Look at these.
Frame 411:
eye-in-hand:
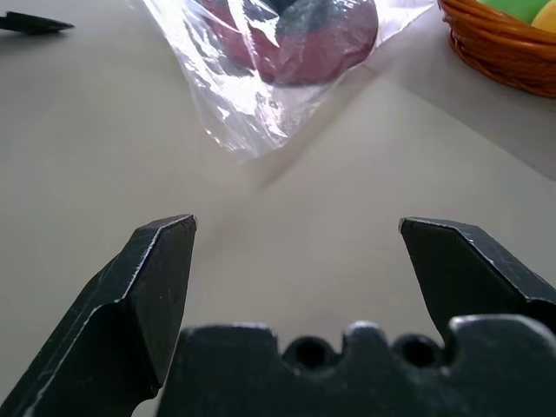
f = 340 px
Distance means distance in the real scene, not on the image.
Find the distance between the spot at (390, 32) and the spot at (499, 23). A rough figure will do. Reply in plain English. Approximately 11 cm.
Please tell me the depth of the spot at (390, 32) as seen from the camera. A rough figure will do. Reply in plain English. Estimated at 33 cm.
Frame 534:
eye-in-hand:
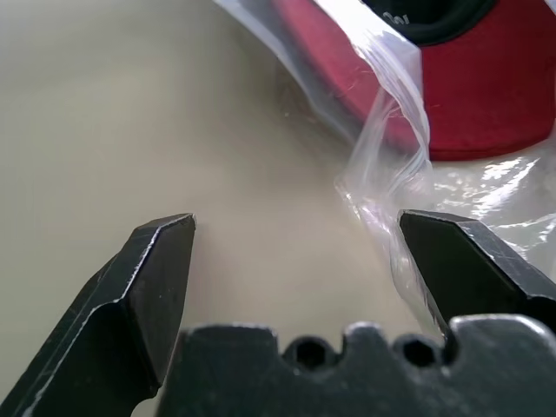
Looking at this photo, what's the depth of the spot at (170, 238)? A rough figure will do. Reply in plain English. Looks like 8 cm.
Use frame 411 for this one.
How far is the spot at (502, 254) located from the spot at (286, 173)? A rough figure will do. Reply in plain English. Somewhere around 17 cm.
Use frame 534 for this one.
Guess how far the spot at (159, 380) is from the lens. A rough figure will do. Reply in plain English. The spot at (159, 380) sits about 7 cm away.
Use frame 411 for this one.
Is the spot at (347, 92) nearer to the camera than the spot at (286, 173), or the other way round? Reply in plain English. I'd say the spot at (286, 173).
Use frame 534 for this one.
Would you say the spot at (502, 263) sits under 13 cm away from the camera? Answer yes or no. Yes.
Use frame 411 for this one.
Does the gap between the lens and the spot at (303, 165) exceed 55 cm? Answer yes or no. No.
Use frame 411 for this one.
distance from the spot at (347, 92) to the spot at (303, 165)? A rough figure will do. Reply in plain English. 10 cm or so.
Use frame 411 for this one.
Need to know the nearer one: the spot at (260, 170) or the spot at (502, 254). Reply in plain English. The spot at (502, 254) is in front.
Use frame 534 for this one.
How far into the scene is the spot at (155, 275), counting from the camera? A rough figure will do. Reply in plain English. That's 7 cm.
